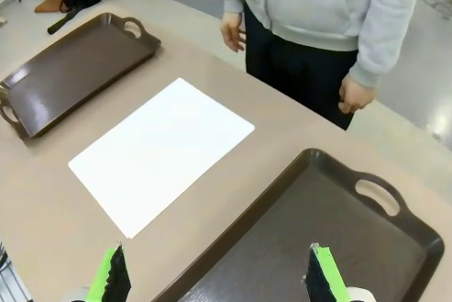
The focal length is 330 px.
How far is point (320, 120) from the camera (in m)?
0.602
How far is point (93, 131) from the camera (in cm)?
63.9
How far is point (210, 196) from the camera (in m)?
0.533
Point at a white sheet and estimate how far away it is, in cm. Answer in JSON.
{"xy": [136, 170], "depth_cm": 57.6}
